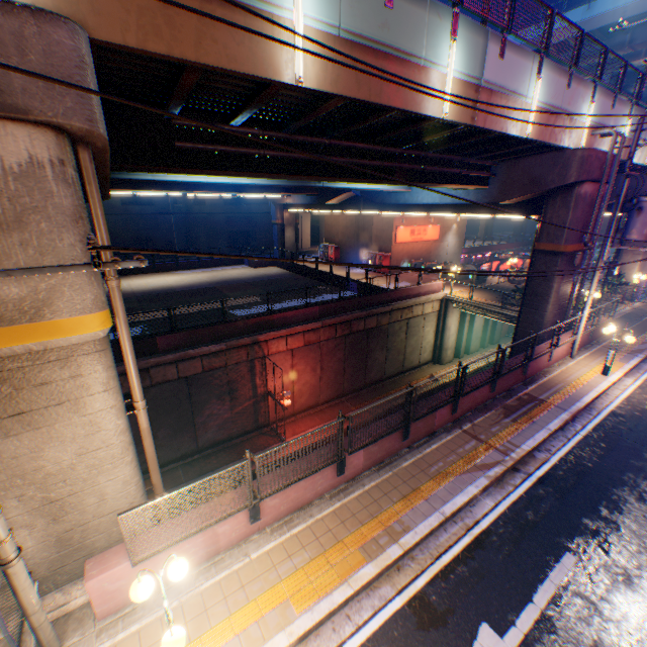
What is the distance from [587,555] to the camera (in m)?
6.98

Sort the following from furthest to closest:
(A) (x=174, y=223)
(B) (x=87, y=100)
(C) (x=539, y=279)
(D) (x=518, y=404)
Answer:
(A) (x=174, y=223) → (C) (x=539, y=279) → (D) (x=518, y=404) → (B) (x=87, y=100)

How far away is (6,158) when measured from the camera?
445cm

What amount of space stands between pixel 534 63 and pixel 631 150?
5203mm

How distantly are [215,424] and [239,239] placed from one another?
39.8m

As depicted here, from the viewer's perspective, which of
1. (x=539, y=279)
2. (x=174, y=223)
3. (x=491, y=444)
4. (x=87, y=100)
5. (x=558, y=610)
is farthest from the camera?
(x=174, y=223)

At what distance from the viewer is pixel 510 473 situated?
909cm

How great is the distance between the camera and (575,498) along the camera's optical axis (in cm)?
833

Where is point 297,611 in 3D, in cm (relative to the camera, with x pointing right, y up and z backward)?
(-46, -516, -581)

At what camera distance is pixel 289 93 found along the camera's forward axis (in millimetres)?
8258

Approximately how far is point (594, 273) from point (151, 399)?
68.9 ft

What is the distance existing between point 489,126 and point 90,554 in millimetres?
16246

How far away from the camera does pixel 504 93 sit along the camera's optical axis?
1102 cm

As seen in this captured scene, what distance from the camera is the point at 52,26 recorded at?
4.30m

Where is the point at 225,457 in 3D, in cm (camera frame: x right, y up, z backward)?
(-533, -732, -1769)

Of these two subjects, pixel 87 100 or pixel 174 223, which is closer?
pixel 87 100

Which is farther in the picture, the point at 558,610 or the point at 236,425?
the point at 236,425

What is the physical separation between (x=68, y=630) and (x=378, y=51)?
13435 mm

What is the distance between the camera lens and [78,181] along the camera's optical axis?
16.7 feet

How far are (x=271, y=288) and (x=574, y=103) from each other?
70.7ft

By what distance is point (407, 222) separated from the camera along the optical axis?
33.2 metres

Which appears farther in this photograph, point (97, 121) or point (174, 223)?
point (174, 223)

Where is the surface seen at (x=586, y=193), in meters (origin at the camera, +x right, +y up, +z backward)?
(12.36, 6.10, -15.19)
